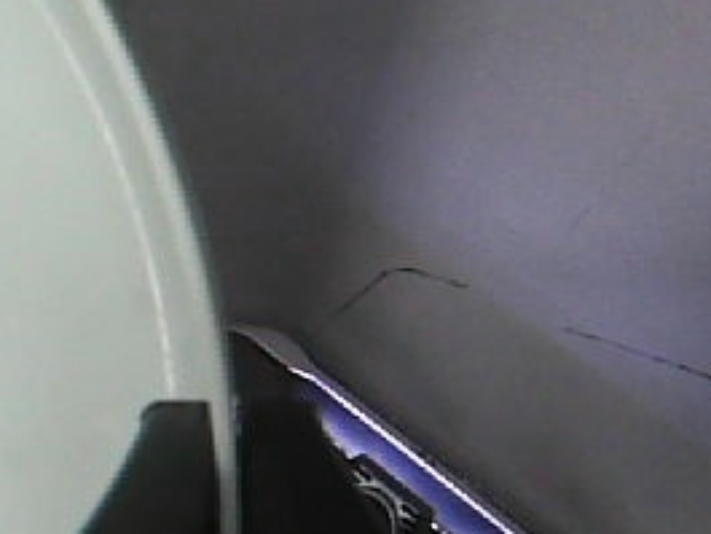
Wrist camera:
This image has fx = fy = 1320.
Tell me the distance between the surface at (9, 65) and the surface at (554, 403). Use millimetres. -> approx 976 mm
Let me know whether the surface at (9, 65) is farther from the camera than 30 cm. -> nope
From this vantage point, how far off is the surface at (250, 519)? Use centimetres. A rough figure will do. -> I'd say 10 cm.
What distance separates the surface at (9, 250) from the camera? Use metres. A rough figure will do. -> It's 0.13 m away.
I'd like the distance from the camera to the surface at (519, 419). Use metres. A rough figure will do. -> About 1.09 m from the camera.
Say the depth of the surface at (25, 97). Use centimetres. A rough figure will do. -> 13 cm or so.
